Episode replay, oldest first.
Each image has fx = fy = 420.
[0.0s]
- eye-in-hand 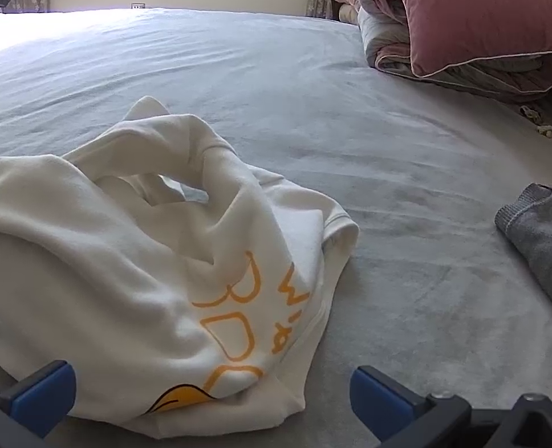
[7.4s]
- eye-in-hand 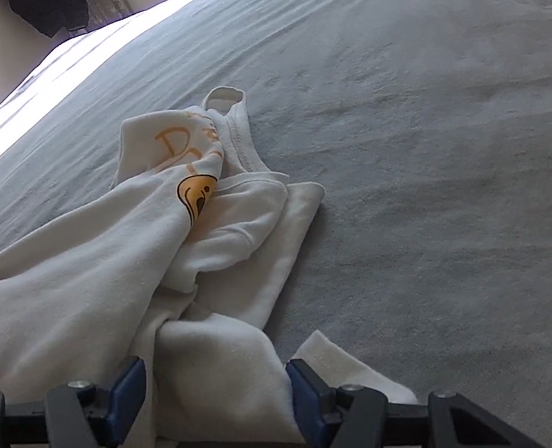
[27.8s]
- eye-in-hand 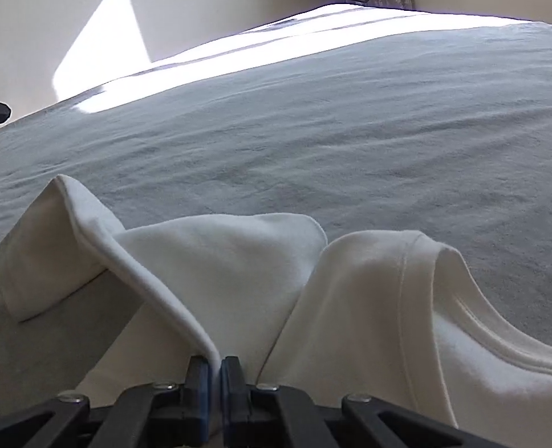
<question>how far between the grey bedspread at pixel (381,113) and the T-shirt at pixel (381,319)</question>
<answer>33.3 cm</answer>
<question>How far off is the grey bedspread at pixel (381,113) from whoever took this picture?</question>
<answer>41.9 cm</answer>
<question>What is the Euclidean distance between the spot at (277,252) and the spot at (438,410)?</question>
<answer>8.5 cm</answer>
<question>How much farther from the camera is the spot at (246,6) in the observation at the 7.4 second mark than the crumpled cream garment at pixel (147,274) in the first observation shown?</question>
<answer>56.3 cm</answer>
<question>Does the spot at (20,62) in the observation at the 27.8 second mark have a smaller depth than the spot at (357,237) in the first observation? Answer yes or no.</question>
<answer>No</answer>
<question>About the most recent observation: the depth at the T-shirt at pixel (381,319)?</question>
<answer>12.9 cm</answer>
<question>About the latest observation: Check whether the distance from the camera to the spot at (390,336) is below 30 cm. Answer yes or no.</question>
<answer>Yes</answer>
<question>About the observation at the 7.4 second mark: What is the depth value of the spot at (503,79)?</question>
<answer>31.3 cm</answer>
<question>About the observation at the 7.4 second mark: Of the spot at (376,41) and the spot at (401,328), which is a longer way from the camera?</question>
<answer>The spot at (376,41)</answer>
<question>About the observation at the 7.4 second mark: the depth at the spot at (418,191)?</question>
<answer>25.9 cm</answer>
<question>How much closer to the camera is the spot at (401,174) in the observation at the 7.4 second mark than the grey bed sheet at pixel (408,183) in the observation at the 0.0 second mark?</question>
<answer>16.9 cm</answer>
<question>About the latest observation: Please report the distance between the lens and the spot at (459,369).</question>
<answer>12.8 cm</answer>
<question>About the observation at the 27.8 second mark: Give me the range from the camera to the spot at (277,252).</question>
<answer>16.6 cm</answer>
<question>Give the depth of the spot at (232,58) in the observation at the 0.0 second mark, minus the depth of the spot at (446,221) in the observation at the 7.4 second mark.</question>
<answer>56.0 cm</answer>
